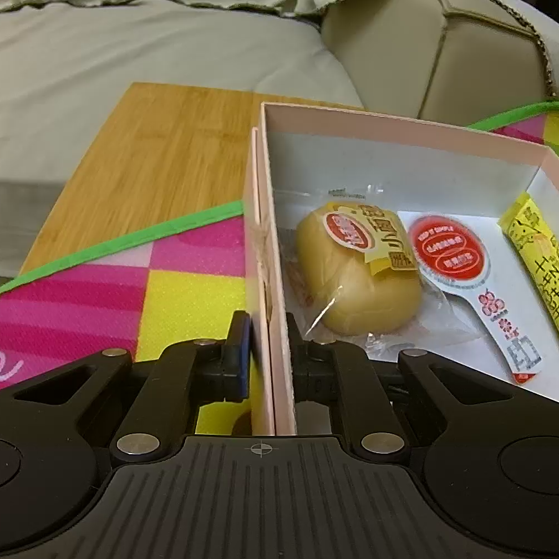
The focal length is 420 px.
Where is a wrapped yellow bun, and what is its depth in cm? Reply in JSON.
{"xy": [356, 273], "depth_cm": 16.3}
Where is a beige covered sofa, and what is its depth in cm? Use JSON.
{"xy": [92, 40], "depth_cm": 57.8}
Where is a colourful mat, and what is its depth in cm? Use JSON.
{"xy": [170, 290], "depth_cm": 19.0}
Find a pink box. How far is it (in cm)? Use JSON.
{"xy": [558, 168], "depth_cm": 19.9}
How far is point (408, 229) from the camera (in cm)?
21.7
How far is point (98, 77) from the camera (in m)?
0.488
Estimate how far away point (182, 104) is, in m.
0.338
